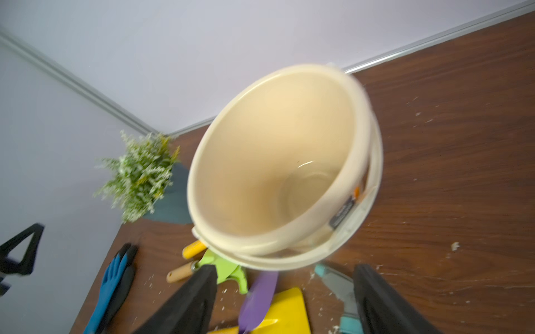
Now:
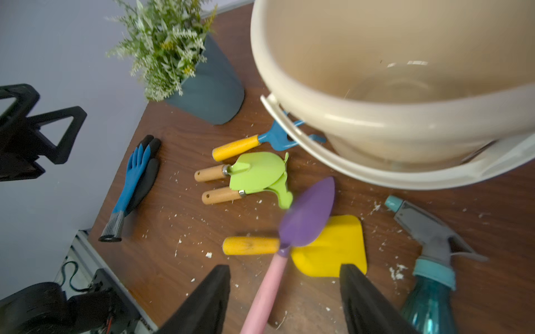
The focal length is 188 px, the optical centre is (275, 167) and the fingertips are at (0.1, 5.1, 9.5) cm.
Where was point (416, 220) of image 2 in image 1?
[335, 281]
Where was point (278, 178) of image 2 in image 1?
[237, 265]
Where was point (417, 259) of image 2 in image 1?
[341, 318]
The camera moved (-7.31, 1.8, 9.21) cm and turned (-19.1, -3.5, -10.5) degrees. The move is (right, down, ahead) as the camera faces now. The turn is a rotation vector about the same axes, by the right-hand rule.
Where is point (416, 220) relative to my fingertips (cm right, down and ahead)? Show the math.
Match in image 1: (335, 281)
Lens distortion: small
Corrected for the turn = (335, 281) rotated by (19.1, 3.5, 10.5) degrees = (325, 217)
Disparity in x = 325 - 416 = -91 px
Pixels from centre = 325 - 275 = 50 px
Depth = (focal length × move right - pixels from centre × move ahead) / disparity = (188 × (-7.31) - 50 × 9.21) / (-91) = (-1374.28 - 460.5) / (-91) = -1834.78 / (-91) = 20.2 cm
Right of the camera ≈ 15.1 cm
Down from the camera ≈ 5.3 cm
Offset = (right, down, depth) - fingertips = (15.1, 5.3, 20.2) - (0.1, 5.1, 9.5) = (15.0, 0.2, 10.7) cm
Between the fingers? no
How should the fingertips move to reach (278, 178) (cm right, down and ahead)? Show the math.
Match in image 1: (237, 265)
Lens distortion: small
Corrected for the turn = (237, 265) rotated by (19.1, 3.5, 10.5) degrees = (242, 188)
Disparity in x = 242 - 278 = -36 px
Pixels from centre = 242 - 275 = -33 px
Depth = (focal length × move right - pixels from centre × move ahead) / disparity = (188 × (-7.31) - (-33) × 9.21) / (-36) = (-1374.28 - (-303.93)) / (-36) = -1070.35 / (-36) = 29.7 cm
Right of the camera ≈ 0.4 cm
Down from the camera ≈ 1.6 cm
Offset = (right, down, depth) - fingertips = (0.4, 1.6, 29.7) - (0.1, 5.1, 9.5) = (0.3, -3.5, 20.2) cm
Between the fingers? no
